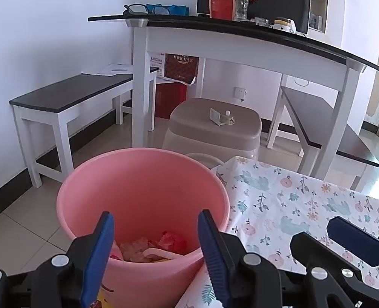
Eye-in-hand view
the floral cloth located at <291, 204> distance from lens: 0.36 metres
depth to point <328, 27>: 1.32 metres
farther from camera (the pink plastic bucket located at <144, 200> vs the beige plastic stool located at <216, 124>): the beige plastic stool
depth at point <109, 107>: 1.58 metres
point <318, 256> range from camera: 0.11 metres
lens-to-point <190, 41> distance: 0.57 metres
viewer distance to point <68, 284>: 0.06 metres
